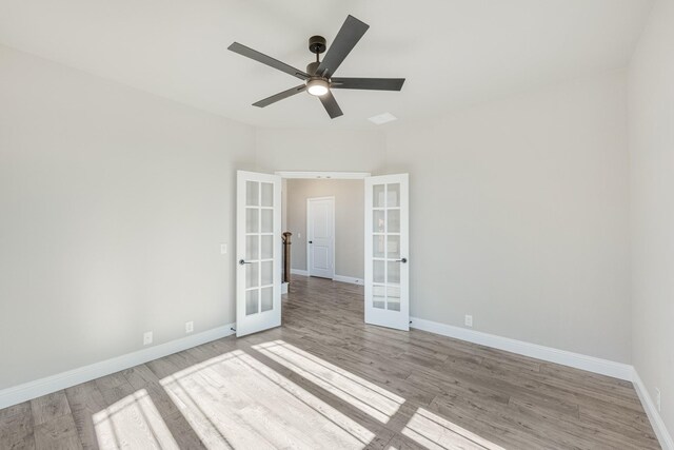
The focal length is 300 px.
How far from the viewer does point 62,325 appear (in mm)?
2693

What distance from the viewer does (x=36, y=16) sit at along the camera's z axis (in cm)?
210

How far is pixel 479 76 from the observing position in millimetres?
2969

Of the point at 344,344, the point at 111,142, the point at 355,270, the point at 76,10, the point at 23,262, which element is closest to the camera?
the point at 76,10

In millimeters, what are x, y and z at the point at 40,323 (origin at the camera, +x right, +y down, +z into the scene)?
(-2563, 847, 2584)

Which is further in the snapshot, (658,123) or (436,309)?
(436,309)

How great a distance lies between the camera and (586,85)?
2994 mm

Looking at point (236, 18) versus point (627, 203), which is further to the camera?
point (627, 203)

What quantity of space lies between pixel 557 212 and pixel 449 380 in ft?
6.82

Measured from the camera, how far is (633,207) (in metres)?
2.69

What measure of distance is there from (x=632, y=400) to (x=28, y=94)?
570cm

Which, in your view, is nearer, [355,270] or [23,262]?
[23,262]

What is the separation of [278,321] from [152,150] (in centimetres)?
274

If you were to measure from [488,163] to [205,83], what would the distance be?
3.31 metres

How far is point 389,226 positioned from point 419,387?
86.1 inches

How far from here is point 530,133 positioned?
331 centimetres

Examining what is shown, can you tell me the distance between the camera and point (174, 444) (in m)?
2.02

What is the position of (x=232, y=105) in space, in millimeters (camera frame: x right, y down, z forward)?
(-1272, -1445, 3629)

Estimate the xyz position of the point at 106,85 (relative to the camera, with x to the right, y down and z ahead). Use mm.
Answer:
(-2296, -1387, 2982)

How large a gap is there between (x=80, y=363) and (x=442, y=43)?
428 cm

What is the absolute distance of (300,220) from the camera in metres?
8.73

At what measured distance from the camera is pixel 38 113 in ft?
8.51

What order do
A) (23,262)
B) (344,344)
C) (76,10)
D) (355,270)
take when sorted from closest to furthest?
(76,10)
(23,262)
(344,344)
(355,270)
